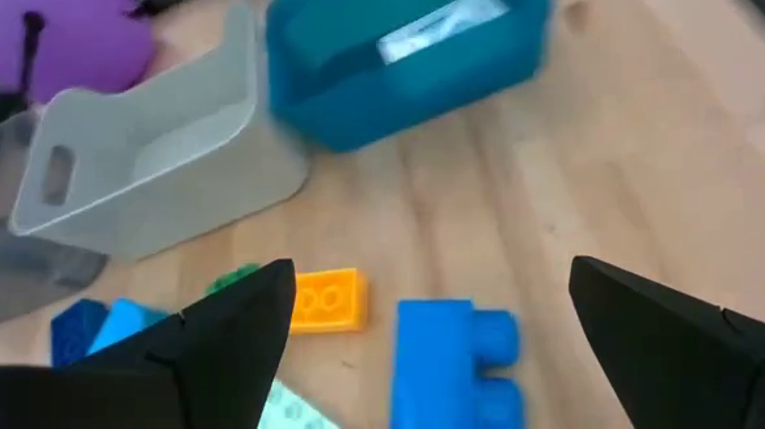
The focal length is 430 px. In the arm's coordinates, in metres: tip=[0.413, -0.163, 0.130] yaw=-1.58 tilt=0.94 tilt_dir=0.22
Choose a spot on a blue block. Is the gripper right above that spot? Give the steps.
Blue block: at (455, 356)
Spot straight below the gripper: (483, 360)
Offset right in the picture ≈ -0.013 m
Offset up in the picture ≈ 0.001 m
Picture right, in the arm's axes = (cos(yaw), sin(yaw)) = (cos(-1.58), sin(-1.58)) = (-0.009, -1.000)
Picture up, in the arm's axes = (-sin(yaw), cos(yaw)) = (1.000, -0.009)
Move = offset right * picture right + offset up * picture up = -0.013 * (-0.009, -1.000) + 0.001 * (1.000, -0.009) = (0.001, 0.013) m
Target = tip + move = (0.413, -0.163) + (0.001, 0.013) = (0.414, -0.150) m
Length of the move = sqrt(0.001^2 + 0.013^2) = 0.013 m
Lined up (within 0.02 m)? 0.013 < 0.02, so yes
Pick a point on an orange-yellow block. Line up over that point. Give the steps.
Orange-yellow block: at (324, 301)
Spot straight below the gripper: (483, 360)
Offset right in the picture ≈ -0.088 m
Offset up in the picture ≈ 0.038 m
Picture right, in the arm's axes = (cos(yaw), sin(yaw)) = (cos(-1.58), sin(-1.58)) = (-0.009, -1.000)
Picture up, in the arm's axes = (-sin(yaw), cos(yaw)) = (1.000, -0.009)
Move = offset right * picture right + offset up * picture up = -0.088 * (-0.009, -1.000) + 0.038 * (1.000, -0.009) = (0.039, 0.088) m
Target = tip + move = (0.413, -0.163) + (0.039, 0.088) = (0.452, -0.075) m
Length of the move = sqrt(0.039^2 + 0.088^2) = 0.096 m
Already lined up (within 0.02 m)? 0.096 >= 0.02, so no
